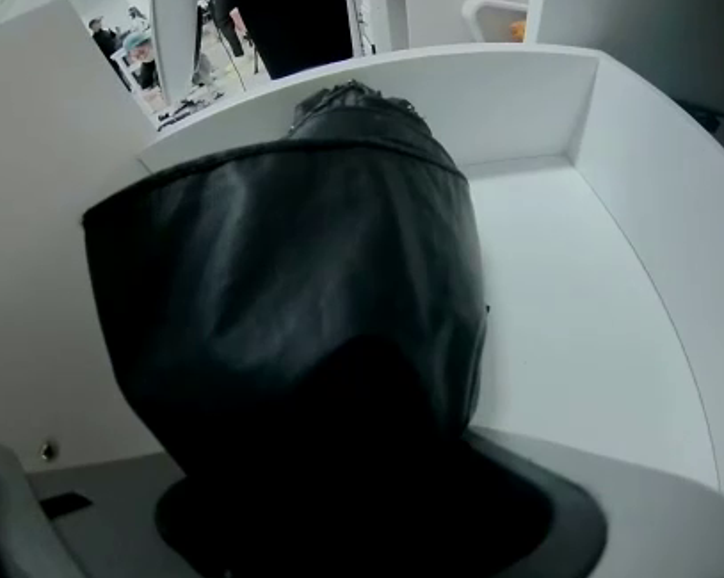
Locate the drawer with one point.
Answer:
(637, 344)

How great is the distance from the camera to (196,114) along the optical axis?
0.120 meters

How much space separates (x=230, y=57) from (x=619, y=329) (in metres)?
3.371

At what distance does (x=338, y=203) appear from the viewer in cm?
8.3

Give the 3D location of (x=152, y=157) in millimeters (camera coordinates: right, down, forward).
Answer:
(-125, -78, 129)

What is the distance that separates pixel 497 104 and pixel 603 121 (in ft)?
0.228

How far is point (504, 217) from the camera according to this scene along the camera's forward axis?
14.1 cm

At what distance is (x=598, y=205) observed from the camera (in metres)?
0.132

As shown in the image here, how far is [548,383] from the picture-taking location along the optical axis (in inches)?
3.96

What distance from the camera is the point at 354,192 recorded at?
0.280 feet

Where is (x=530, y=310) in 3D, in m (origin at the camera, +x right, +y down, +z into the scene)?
(0.081, 0.010, 0.116)

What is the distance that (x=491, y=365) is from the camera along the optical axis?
0.111 meters

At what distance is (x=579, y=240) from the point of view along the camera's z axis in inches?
4.94

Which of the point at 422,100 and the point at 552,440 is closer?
the point at 552,440

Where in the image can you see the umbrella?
(290, 290)

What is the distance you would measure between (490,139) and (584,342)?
0.415 feet

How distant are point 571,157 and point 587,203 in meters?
0.039

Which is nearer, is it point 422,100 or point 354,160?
point 354,160
